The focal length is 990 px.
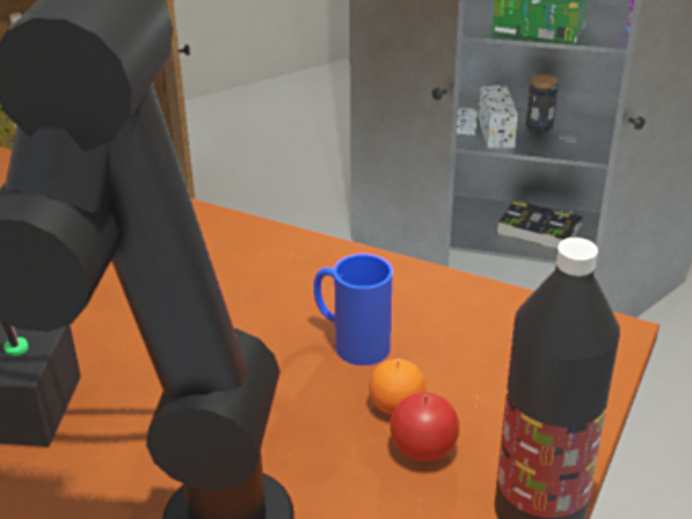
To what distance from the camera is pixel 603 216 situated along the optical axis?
2137mm

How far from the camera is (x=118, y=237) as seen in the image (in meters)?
0.720

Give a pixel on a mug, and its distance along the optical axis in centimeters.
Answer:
(359,307), 111.1 centimeters

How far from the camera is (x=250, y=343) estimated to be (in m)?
0.866

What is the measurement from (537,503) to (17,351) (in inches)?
21.75

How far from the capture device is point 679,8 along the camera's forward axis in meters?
1.968

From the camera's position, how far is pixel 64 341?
3.552 ft

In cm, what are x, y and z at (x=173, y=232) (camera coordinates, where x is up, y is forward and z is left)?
(2.0, 72.7, 12.8)

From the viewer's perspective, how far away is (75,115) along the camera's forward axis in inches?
25.39

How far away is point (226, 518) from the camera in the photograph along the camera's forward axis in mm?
886

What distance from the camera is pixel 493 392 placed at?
3.685ft

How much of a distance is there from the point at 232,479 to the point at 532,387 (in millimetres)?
266

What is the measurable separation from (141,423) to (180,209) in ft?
1.414

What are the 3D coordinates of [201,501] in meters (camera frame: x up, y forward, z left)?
(-0.216, 0.880, 0.129)

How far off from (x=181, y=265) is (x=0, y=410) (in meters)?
0.404

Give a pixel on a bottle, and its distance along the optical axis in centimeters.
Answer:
[555, 400], 84.6 centimeters
